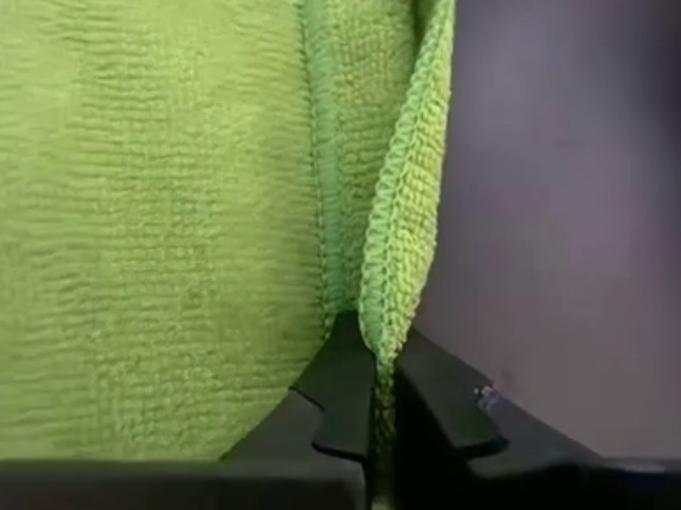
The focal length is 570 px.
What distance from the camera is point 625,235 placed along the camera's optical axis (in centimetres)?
16.4

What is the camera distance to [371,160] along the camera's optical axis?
4.59 inches

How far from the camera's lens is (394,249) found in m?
0.10

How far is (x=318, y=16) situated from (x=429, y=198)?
4.9 centimetres

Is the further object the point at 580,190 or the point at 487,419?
the point at 580,190

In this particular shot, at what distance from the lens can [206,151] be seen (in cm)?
11.1

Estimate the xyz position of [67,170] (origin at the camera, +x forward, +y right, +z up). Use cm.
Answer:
(9.8, -4.8, 1.5)

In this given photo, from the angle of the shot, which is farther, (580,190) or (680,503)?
(580,190)

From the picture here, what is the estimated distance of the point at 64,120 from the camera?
0.326 feet

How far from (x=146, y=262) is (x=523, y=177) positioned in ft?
0.32

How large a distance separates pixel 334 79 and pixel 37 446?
0.09 meters

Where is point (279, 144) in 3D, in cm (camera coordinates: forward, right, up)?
(11.8, -1.3, 2.3)

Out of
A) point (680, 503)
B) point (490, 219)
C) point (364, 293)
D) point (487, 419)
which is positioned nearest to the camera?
point (680, 503)

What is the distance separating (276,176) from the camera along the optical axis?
0.12m

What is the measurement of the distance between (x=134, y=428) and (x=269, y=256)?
39 mm

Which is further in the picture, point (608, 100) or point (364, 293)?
point (608, 100)

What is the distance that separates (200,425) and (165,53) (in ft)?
0.23

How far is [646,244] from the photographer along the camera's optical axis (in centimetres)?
16.8

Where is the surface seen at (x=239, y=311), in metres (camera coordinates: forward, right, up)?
(0.107, -0.019, -0.011)

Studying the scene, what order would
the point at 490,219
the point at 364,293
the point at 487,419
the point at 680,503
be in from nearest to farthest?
the point at 680,503 → the point at 487,419 → the point at 364,293 → the point at 490,219

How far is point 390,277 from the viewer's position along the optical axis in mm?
96

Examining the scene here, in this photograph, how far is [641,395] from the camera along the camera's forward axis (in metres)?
0.15
